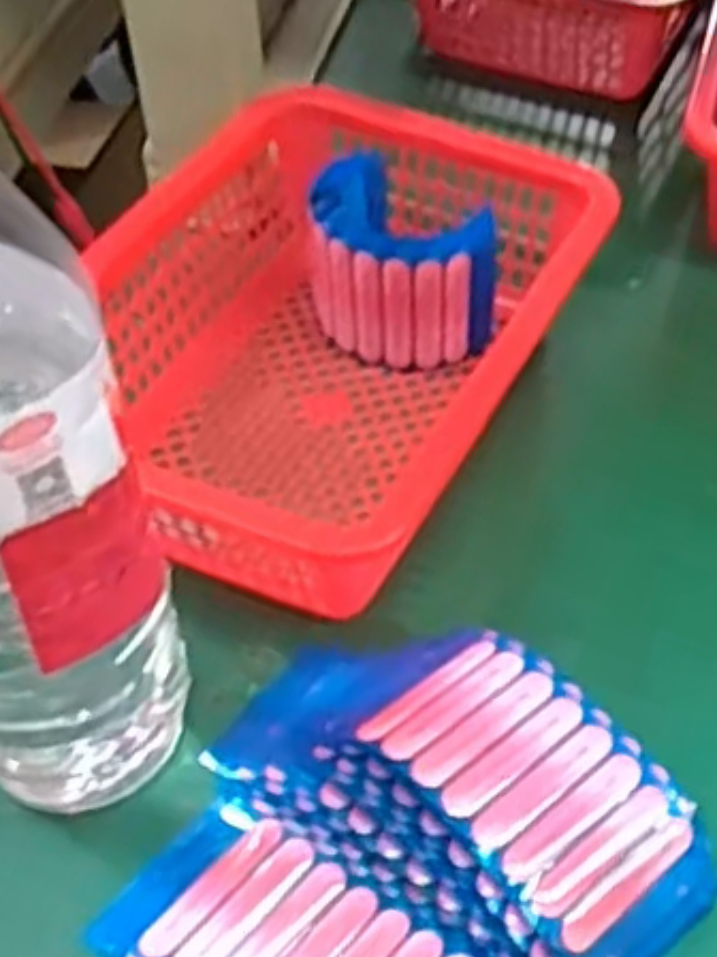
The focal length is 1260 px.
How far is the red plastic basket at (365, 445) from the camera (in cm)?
46.3
